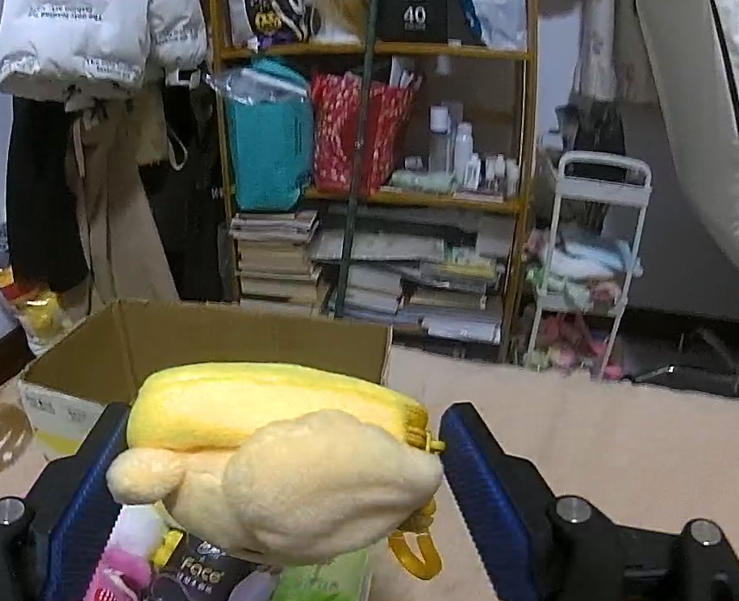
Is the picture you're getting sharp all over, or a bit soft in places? It's a bit soft and grainy, especially on the shelves in the background.
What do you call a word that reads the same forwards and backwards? A palindrome
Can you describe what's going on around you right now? A yellow and cream plush item is between my gripper's jaws, with an open cardboard box and some packaged items just beyond and below it. Behind that are a pale surface, a shelving unit with bags, bottles and stacks of books or papers, and a white cart. Clothes are hanging on the left.
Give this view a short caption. Gripper holding a soft toy in a cluttered room
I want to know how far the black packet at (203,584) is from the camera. The black packet at (203,584) appears at a camera distance of 26.2 cm.
